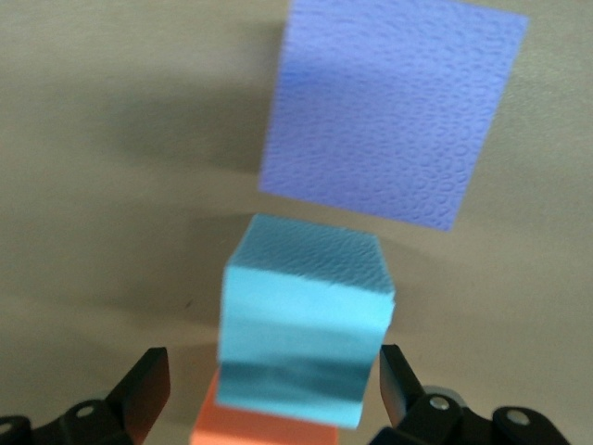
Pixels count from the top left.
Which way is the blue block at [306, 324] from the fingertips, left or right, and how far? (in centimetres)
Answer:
For the fingers to line up with the blue block at [306, 324], the hand should shift 1.3 cm to the right.
